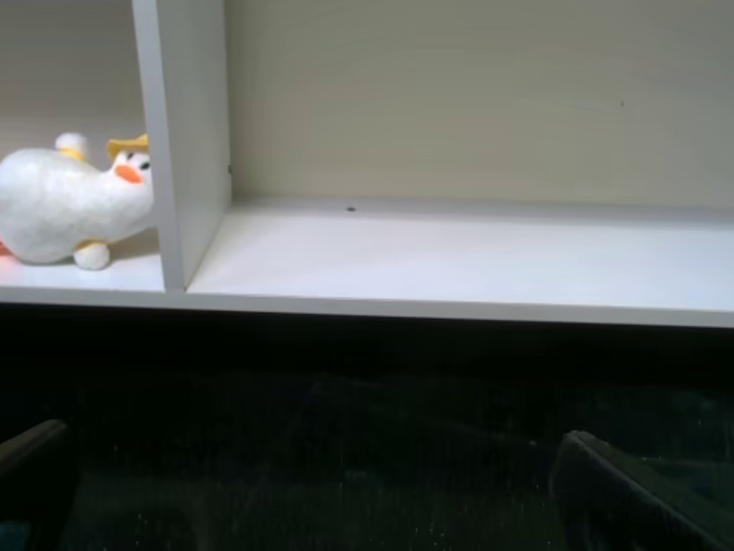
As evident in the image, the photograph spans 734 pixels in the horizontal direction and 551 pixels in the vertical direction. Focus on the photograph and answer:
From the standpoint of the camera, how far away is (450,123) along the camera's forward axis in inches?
17.90

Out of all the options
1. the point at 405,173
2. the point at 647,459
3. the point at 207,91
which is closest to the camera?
the point at 647,459

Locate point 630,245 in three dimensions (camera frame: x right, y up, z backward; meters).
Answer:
(0.206, 0.023, -0.416)

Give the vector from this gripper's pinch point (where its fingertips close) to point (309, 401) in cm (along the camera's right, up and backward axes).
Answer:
(-3.1, -5.8, -25.3)

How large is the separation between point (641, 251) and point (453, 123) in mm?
184

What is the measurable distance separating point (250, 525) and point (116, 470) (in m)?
0.09

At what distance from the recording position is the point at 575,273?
366mm

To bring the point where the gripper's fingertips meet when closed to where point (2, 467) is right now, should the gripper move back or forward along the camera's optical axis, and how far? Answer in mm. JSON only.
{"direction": "back", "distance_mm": 28}

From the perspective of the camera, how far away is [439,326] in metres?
0.44

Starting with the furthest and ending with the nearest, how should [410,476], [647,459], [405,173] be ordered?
[405,173]
[647,459]
[410,476]

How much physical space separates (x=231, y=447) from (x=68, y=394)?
0.13 meters

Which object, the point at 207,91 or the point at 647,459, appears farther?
the point at 207,91

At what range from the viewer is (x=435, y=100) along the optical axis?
445 millimetres

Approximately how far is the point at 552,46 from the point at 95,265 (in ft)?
1.31

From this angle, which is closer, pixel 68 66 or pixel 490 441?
pixel 490 441

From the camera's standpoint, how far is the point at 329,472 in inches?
11.76

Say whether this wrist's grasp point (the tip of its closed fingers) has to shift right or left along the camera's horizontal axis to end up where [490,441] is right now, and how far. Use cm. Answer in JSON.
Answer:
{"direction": "right", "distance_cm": 8.8}

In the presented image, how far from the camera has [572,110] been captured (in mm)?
457

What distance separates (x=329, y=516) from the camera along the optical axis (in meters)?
0.27

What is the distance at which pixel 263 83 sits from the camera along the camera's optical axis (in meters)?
0.43

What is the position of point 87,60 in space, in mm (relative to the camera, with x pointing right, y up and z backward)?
(-229, 177, -390)

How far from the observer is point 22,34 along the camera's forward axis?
378 millimetres

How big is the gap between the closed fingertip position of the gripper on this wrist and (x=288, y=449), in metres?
0.23

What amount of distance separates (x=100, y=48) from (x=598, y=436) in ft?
1.54

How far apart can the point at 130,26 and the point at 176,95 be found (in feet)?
0.56

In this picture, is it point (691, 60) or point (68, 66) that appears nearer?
point (68, 66)

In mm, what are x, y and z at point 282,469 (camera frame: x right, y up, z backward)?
(-51, -117, -297)
